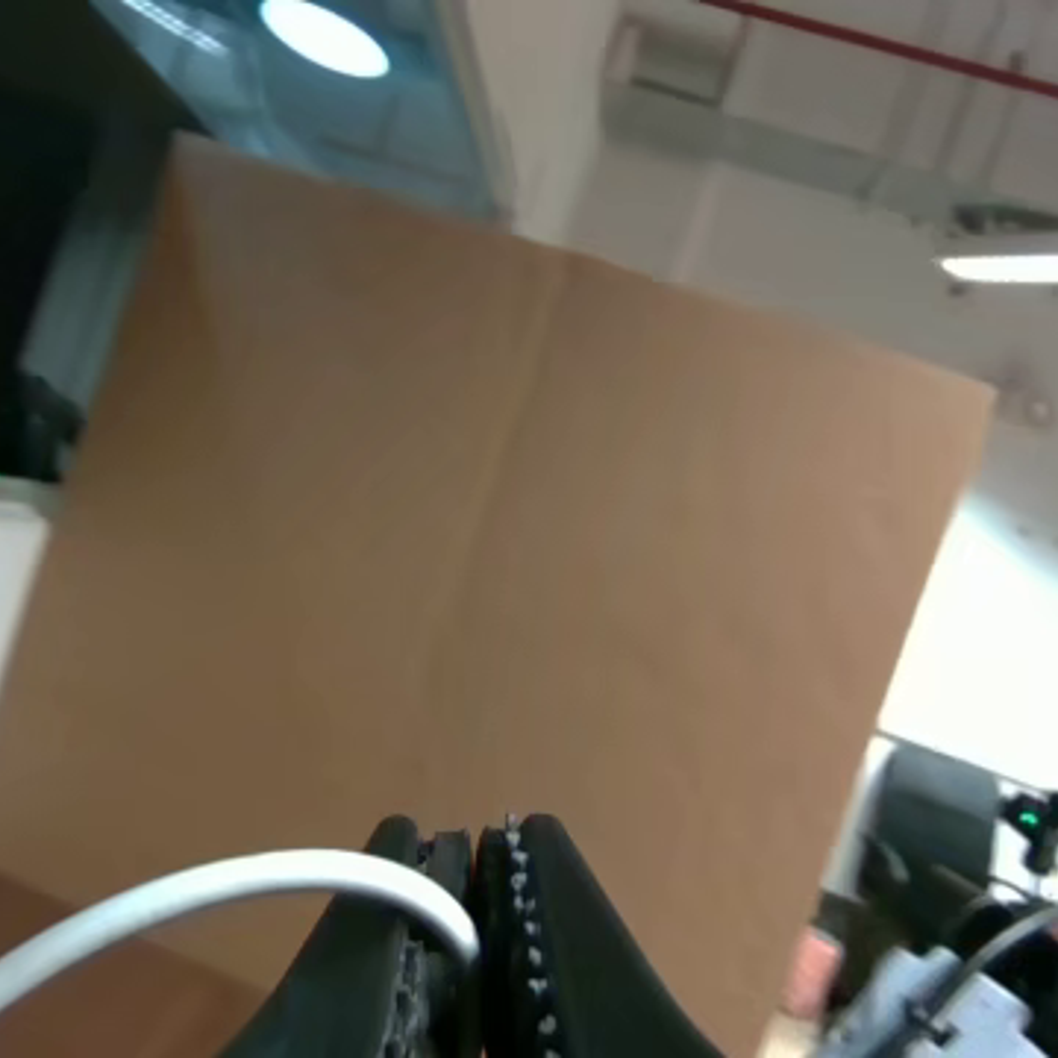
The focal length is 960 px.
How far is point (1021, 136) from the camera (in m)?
2.90
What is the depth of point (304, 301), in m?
0.93
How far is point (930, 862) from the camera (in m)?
3.42
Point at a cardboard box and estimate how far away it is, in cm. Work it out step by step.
Location: (501, 527)
Endpoints: (66, 495), (862, 744)
Apparent size = √((862 − 66)² + (744 − 495)²) = 834 px
True size ≈ 80.4 cm
Depth = focal length × true size / apparent size = 960 × 80.4 / 834 = 92.5 cm
